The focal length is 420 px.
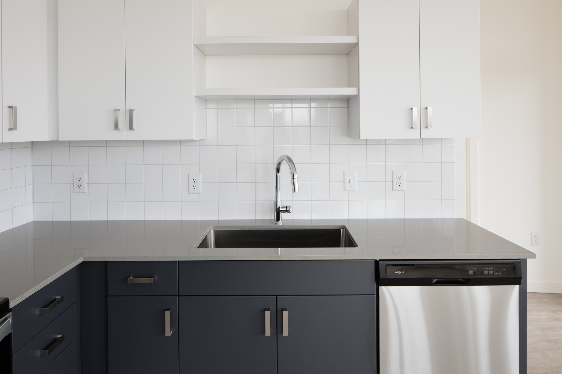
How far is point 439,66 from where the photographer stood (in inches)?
81.7

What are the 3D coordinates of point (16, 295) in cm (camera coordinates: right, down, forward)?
(-79, 32, 126)

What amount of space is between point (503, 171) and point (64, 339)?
3208 mm

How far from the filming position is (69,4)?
80.5 inches

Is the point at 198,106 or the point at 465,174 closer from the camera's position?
the point at 198,106

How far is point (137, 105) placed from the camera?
6.80 ft

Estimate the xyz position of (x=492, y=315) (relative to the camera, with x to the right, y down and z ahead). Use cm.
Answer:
(86, 53, 173)

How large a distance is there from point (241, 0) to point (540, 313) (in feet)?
9.69

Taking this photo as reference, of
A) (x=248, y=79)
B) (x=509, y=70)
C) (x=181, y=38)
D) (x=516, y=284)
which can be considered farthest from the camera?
(x=509, y=70)

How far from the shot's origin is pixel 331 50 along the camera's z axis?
2.32m

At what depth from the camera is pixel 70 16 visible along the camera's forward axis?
6.72 ft

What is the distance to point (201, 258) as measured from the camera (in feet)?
5.54

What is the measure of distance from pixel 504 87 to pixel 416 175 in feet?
4.87

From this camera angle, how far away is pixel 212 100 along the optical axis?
2418mm

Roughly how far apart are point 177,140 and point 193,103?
0.41 meters

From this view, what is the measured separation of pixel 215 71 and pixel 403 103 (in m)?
1.06

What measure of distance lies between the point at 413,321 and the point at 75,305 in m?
1.38

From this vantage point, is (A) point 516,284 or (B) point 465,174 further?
(B) point 465,174

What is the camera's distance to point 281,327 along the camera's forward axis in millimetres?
1751

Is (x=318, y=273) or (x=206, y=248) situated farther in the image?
(x=206, y=248)

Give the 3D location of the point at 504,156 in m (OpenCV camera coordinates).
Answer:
(1.77, -0.24, 3.36)

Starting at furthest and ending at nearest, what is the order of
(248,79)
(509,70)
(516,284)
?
(509,70) → (248,79) → (516,284)

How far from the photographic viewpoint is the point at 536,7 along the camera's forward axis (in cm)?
324
